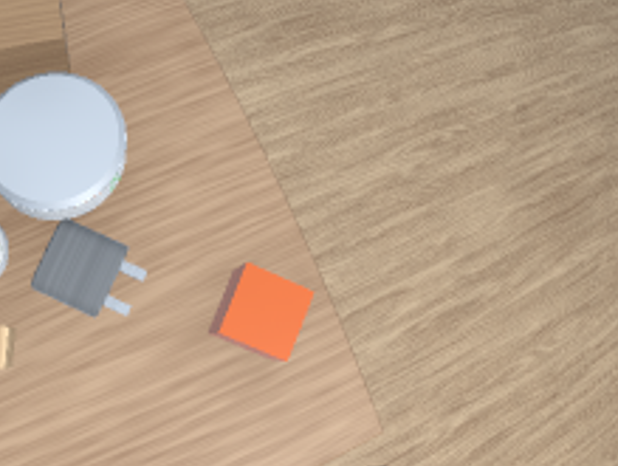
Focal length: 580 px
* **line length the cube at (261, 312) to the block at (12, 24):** 21.1 centimetres.
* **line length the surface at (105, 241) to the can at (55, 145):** 6.2 centimetres.
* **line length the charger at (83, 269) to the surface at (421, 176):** 106.6 centimetres.
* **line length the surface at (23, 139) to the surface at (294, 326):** 18.2 centimetres.
